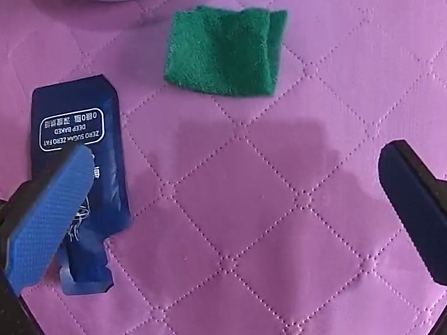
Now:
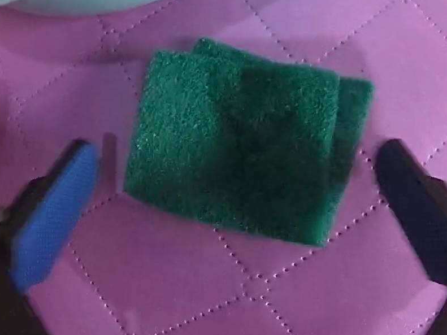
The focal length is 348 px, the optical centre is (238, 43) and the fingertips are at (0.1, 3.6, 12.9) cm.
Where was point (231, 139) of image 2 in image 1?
[218, 47]
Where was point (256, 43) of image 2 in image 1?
[228, 4]
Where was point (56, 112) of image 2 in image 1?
[113, 58]
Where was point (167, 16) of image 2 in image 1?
out of view
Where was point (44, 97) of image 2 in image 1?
[107, 50]
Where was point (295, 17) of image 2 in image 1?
out of view
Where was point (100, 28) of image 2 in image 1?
[139, 8]
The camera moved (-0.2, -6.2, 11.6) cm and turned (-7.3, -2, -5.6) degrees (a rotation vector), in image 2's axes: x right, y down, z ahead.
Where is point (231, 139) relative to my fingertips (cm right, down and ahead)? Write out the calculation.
In image 1: (218, 47)
Lens distortion: small
Without the rotation = (218, 47) rotated by (7.3, 2, 5.6) degrees = (232, 1)
Disparity in y = 1 - 139 = -138 px
Pixels from centre = 1 - 43 = -42 px
Depth = (focal length * move down - pixels from centre * move ahead) / disparity = (348 * (-6.2) - (-42) * 11.6) / (-138) = (-2157.6 - (-487.2)) / (-138) = -1670.4 / (-138) = 12.1 cm
Right of the camera = (x - centre x) * depth / focal length = (231 - 238) * 12.1 / 348 = -0.2 cm
Down from the camera = (y - centre y) * depth / focal length = (139 - 43) * 12.1 / 348 = 3.3 cm
Offset = (right, down, depth) - fingertips = (-0.2, 3.3, 12.1) - (0.1, 3.6, 12.9) = (-0.3, -0.3, -0.8) cm
Would the fingertips close on that exact spot? yes
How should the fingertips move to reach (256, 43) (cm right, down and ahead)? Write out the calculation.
In image 1: (228, 4)
Lens distortion: small
Without the rotation = (228, 4) rotated by (7.3, 2, 5.6) degrees = (246, -42)
Disparity in y = -42 - 43 = -85 px
Pixels from centre = -42 - 43 = -85 px
Depth = (focal length * move down - pixels from centre * move ahead) / disparity = (348 * (-6.2) - (-85) * 11.6) / (-85) = (-2157.6 - (-986)) / (-85) = -1171.6 / (-85) = 13.8 cm
Right of the camera = (x - centre x) * depth / focal length = (256 - 238) * 13.8 / 348 = 0.7 cm
Down from the camera = (y - centre y) * depth / focal length = (43 - 43) * 13.8 / 348 = 0.0 cm
Offset = (right, down, depth) - fingertips = (0.7, 0.0, 13.8) - (0.1, 3.6, 12.9) = (0.6, -3.6, 0.9) cm
Would the fingertips close on that exact spot? no
